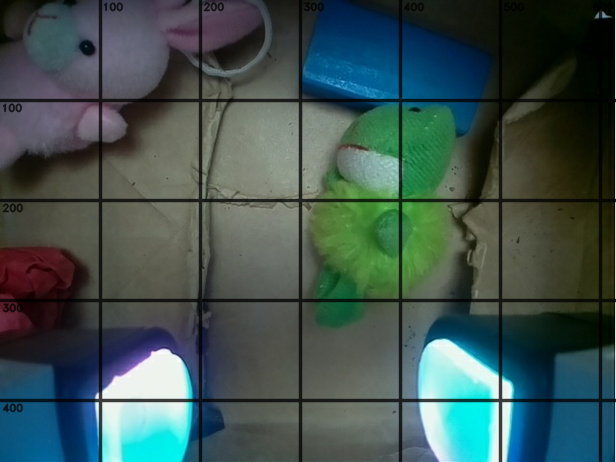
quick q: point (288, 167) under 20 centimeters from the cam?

yes

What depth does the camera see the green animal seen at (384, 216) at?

roughly 8.6 centimeters

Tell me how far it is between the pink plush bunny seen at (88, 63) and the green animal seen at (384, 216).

roughly 9.1 centimeters

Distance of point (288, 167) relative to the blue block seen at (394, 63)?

roughly 5.2 centimeters

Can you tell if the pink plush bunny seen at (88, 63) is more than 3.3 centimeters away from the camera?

yes

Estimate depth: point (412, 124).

roughly 8.8 centimeters

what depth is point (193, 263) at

roughly 12.1 centimeters

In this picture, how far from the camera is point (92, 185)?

roughly 11.9 centimeters

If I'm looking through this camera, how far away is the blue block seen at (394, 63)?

roughly 10.6 centimeters

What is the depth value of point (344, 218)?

roughly 9.6 centimeters

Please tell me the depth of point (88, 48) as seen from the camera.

roughly 7.9 centimeters

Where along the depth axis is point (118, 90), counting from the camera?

roughly 9.1 centimeters

